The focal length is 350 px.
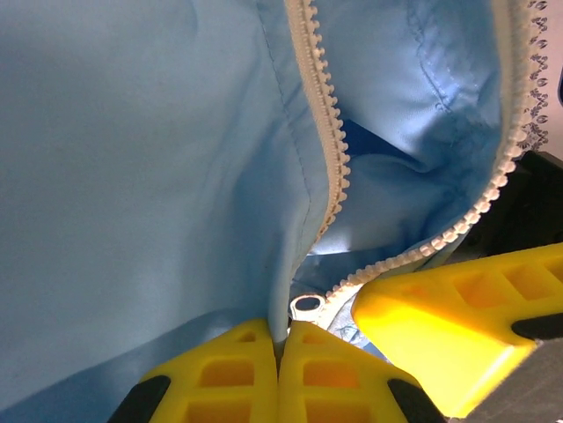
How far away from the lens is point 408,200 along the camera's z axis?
0.410 ft

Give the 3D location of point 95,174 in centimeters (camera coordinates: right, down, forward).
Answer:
(-5.5, -1.2, 10.6)

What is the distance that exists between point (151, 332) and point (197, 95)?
0.08 meters

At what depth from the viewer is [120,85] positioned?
100mm

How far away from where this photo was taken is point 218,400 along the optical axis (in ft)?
0.20

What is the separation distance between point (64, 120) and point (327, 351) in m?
0.09

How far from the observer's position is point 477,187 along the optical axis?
121mm

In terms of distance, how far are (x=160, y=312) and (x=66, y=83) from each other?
0.252 feet

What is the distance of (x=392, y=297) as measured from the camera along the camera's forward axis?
9.1 cm

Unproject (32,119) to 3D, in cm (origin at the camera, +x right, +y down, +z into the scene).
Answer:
(-6.7, -2.6, 9.5)

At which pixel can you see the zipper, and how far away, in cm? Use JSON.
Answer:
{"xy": [324, 124], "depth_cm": 10.9}

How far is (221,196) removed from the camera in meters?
0.12

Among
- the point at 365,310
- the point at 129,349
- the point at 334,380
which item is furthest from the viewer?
the point at 129,349

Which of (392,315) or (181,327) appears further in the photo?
(181,327)

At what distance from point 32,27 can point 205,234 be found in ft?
0.24

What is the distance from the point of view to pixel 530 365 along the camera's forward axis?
77 millimetres

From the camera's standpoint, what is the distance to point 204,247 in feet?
0.38

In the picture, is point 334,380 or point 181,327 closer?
point 334,380
